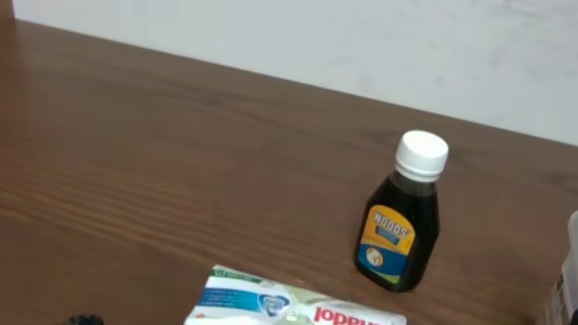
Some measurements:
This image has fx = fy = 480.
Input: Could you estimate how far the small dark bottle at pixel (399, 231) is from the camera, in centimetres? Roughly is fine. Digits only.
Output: 31
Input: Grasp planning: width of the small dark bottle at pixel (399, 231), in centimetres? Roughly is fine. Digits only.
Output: 5
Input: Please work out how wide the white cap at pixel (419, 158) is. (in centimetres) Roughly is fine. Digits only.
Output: 3
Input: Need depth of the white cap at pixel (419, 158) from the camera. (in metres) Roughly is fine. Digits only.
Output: 0.29
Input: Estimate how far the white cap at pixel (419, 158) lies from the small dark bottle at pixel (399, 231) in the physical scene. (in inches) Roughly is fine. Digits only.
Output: 2
